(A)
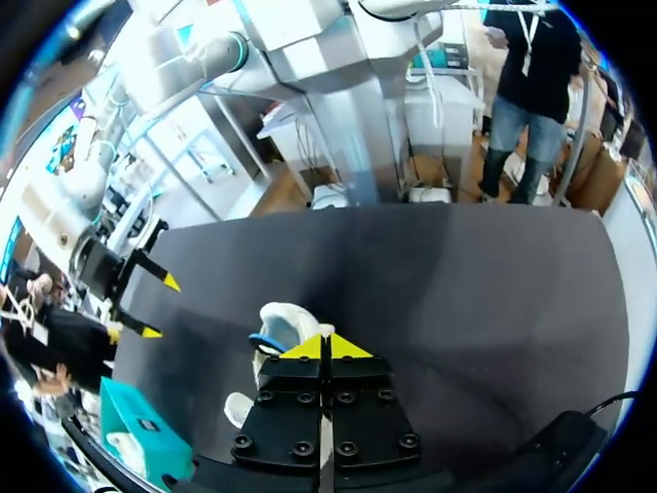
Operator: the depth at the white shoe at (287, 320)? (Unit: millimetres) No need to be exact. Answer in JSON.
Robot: {"answer_mm": 267}
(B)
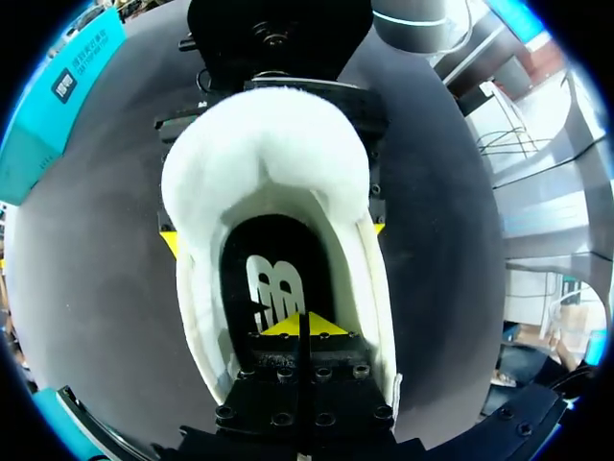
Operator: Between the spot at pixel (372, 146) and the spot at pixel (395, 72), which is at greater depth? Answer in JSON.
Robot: {"answer": "spot at pixel (395, 72)"}
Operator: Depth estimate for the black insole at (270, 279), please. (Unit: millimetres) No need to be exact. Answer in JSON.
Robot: {"answer_mm": 105}
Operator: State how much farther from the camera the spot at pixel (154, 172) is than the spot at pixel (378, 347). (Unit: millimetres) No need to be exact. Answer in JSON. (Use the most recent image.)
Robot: {"answer_mm": 67}
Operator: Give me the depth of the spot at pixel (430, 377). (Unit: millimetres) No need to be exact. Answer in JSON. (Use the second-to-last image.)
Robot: {"answer_mm": 253}
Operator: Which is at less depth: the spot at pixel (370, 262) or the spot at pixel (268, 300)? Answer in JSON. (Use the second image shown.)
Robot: {"answer": "spot at pixel (370, 262)"}
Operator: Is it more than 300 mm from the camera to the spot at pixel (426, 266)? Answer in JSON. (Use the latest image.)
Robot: {"answer": false}
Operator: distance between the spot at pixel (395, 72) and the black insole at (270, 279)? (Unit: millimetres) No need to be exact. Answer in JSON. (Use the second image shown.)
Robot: {"answer_mm": 317}
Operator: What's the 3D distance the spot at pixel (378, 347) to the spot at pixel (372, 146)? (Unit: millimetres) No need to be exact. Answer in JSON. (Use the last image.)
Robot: {"answer_mm": 100}
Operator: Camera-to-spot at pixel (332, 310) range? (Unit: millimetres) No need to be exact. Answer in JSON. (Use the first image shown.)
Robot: {"answer_mm": 367}
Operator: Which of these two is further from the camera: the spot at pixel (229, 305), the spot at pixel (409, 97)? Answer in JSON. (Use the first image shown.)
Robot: {"answer": "spot at pixel (409, 97)"}
